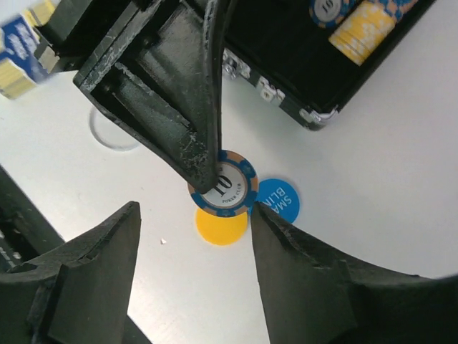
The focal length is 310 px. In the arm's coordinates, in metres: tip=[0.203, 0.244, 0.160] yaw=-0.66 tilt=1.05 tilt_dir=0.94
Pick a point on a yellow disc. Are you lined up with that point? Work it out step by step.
Yellow disc: at (220, 229)
Spot straight below the gripper: (204, 213)
Offset right in the picture: about 0.014 m
Offset up in the picture: about -0.015 m
Picture right, in the arm's axes = (cos(yaw), sin(yaw)) = (cos(-0.66), sin(-0.66)) = (0.790, -0.613)
Picture up, in the arm's axes = (-sin(yaw), cos(yaw)) = (0.613, 0.790)
Move = offset right * picture right + offset up * picture up = 0.014 * (0.790, -0.613) + (-0.015) * (0.613, 0.790) = (0.002, -0.020) m
Target = tip + move = (0.203, 0.244) + (0.002, -0.020) = (0.205, 0.224) m
Distance to move = sqrt(0.002^2 + (-0.020)^2) = 0.02010 m
Lined up (within 0.02 m)? 0.02010 >= 0.02, so no
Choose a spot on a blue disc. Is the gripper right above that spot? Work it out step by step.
Blue disc: at (278, 195)
Spot straight below the gripper: (204, 213)
Offset right in the picture: about 0.071 m
Offset up in the picture: about 0.017 m
Picture right, in the arm's axes = (cos(yaw), sin(yaw)) = (cos(-0.66), sin(-0.66)) = (0.790, -0.613)
Picture up, in the arm's axes = (-sin(yaw), cos(yaw)) = (0.613, 0.790)
Move = offset right * picture right + offset up * picture up = 0.071 * (0.790, -0.613) + 0.017 * (0.613, 0.790) = (0.067, -0.030) m
Target = tip + move = (0.203, 0.244) + (0.067, -0.030) = (0.270, 0.214) m
Distance to move = sqrt(0.067^2 + (-0.030)^2) = 0.073 m
Lined up (within 0.02 m)? 0.073 >= 0.02, so no
